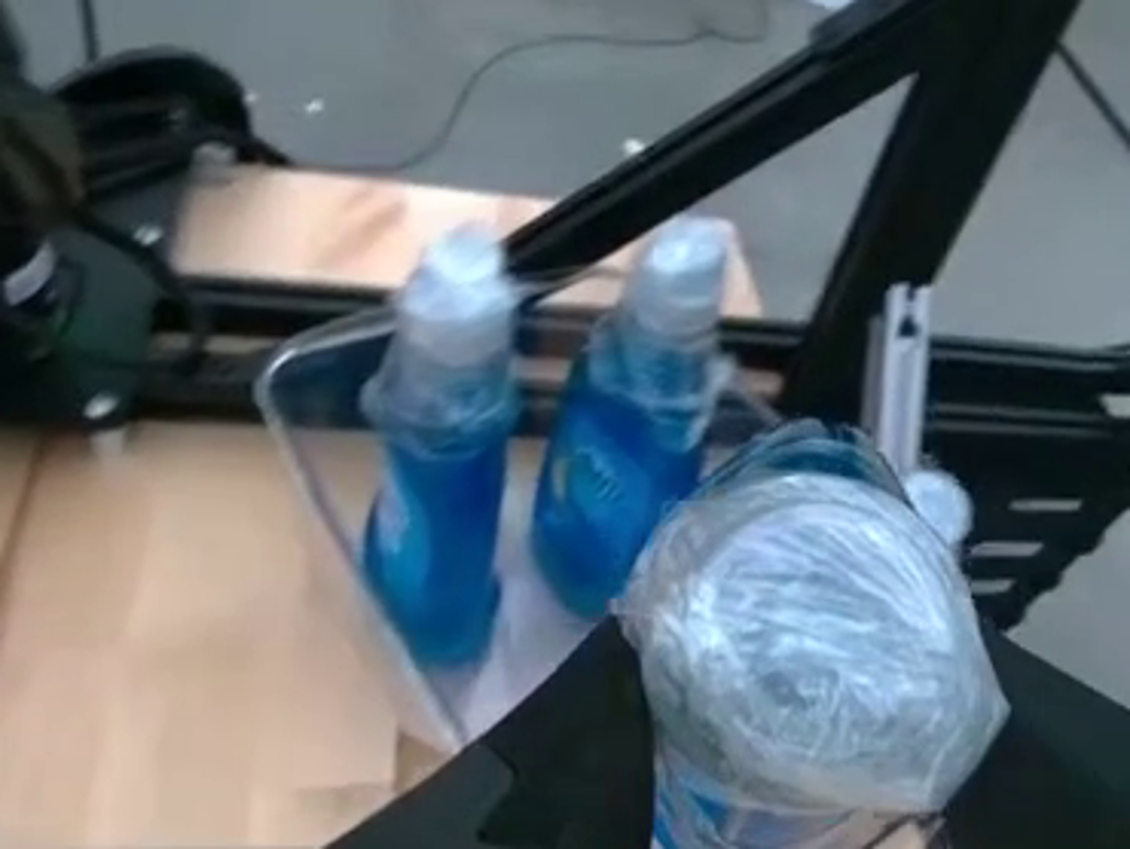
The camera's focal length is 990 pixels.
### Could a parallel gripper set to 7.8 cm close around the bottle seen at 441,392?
yes

